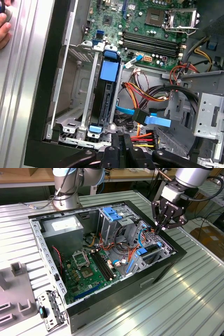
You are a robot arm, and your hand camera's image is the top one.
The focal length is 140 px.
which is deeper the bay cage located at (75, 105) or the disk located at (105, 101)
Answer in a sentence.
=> I think the bay cage.
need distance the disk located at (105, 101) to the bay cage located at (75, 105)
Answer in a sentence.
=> I get 17.1 centimetres.
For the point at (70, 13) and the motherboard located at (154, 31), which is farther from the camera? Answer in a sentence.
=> That would be the motherboard located at (154, 31).
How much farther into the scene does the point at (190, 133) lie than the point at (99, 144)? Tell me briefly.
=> Something like 6.9 centimetres.
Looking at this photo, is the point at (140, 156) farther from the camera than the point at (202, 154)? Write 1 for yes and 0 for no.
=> 0
